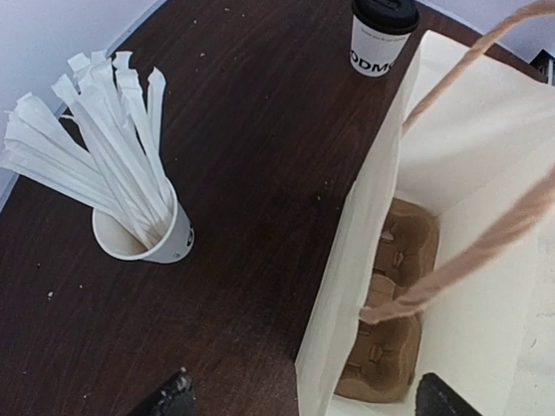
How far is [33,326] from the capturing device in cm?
36.2

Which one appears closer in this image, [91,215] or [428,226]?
[428,226]

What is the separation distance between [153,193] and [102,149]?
69 millimetres

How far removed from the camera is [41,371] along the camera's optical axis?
344 millimetres

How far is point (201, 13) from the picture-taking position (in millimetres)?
511

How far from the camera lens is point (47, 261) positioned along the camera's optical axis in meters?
0.39

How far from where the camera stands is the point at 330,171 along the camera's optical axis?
0.41 meters

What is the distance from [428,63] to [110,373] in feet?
1.46

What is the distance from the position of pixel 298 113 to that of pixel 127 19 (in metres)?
0.39

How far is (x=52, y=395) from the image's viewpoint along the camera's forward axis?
1.096ft

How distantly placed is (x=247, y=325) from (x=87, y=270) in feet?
0.73

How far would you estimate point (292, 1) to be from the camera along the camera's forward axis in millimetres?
512

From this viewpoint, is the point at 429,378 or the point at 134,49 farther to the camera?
the point at 134,49

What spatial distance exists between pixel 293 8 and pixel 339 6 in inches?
3.16

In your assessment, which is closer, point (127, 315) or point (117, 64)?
point (117, 64)

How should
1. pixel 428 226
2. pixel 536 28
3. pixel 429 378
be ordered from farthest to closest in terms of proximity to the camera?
pixel 536 28 > pixel 428 226 > pixel 429 378

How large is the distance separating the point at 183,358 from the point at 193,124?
0.30 meters

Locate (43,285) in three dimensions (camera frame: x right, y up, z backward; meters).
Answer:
(-0.325, -0.102, -0.379)

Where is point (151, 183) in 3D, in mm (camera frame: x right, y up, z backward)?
(-106, 21, -269)

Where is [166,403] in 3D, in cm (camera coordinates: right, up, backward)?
(-3.0, -5.1, -7.5)

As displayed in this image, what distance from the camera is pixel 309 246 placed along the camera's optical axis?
385 millimetres

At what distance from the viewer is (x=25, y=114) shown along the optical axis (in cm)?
19.1

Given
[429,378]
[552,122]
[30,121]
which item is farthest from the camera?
[30,121]
